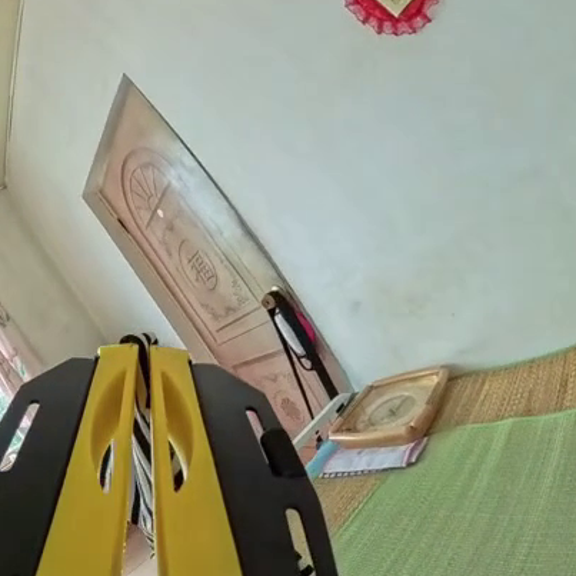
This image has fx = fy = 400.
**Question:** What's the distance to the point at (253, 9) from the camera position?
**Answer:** About 133.8 centimeters

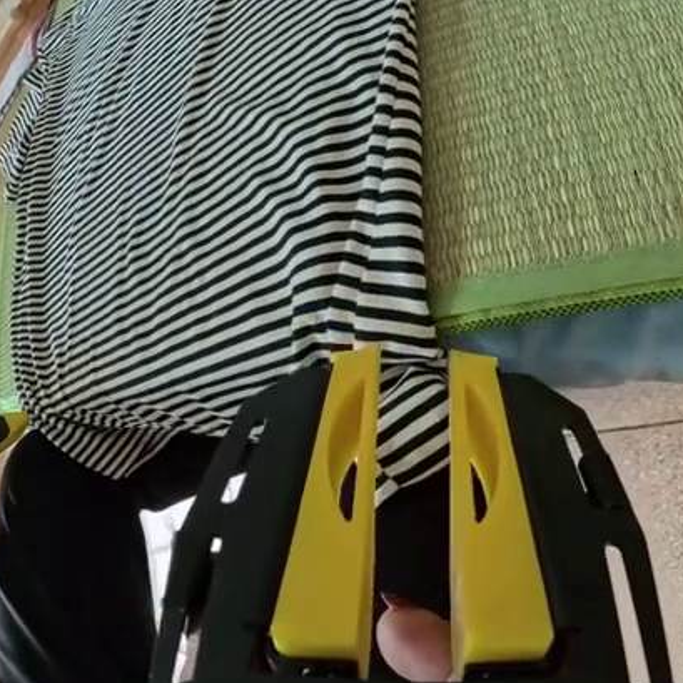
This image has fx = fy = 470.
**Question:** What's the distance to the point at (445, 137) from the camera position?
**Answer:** About 22.1 centimeters

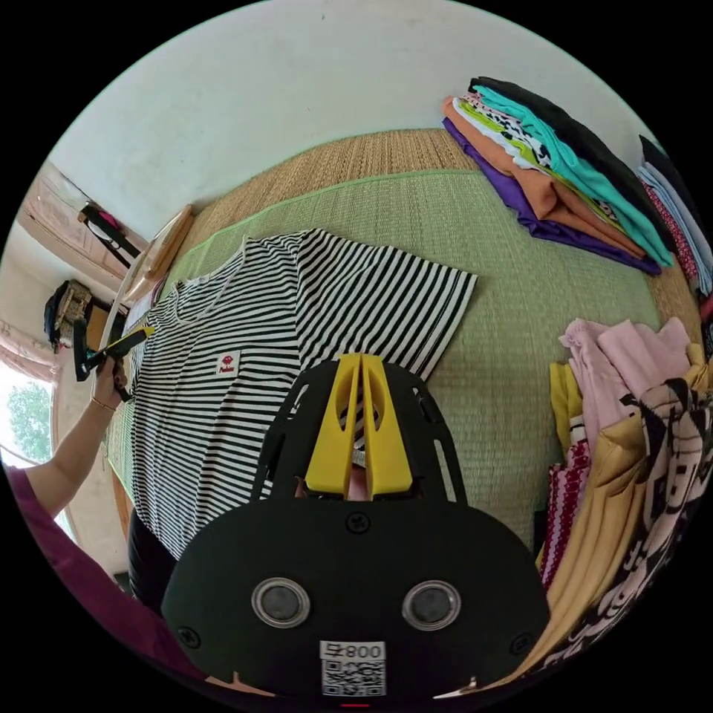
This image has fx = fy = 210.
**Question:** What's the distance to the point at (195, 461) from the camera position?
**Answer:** About 25.6 centimeters

